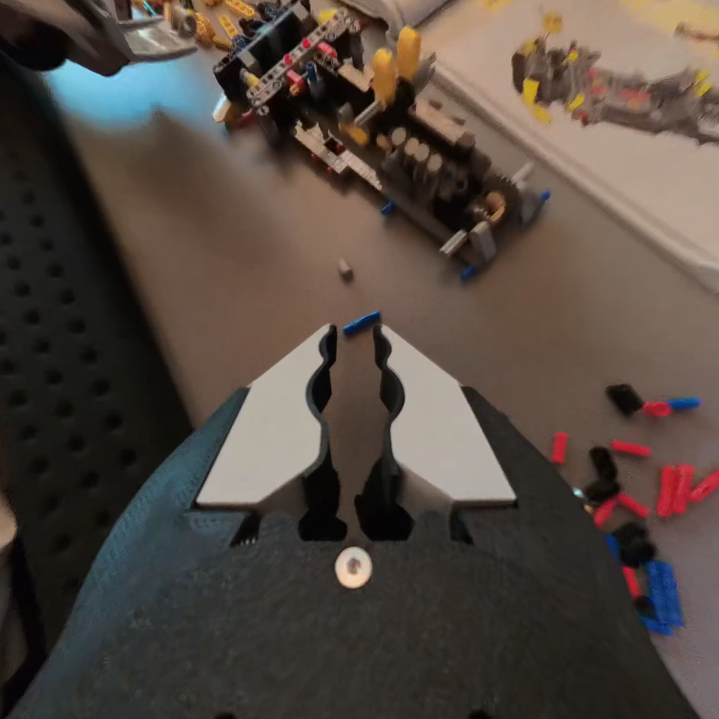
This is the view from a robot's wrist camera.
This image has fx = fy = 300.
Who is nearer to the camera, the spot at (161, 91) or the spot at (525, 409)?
the spot at (525, 409)

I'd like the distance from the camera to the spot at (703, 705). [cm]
about 12.9 cm

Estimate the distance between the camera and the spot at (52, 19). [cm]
about 11.9 cm

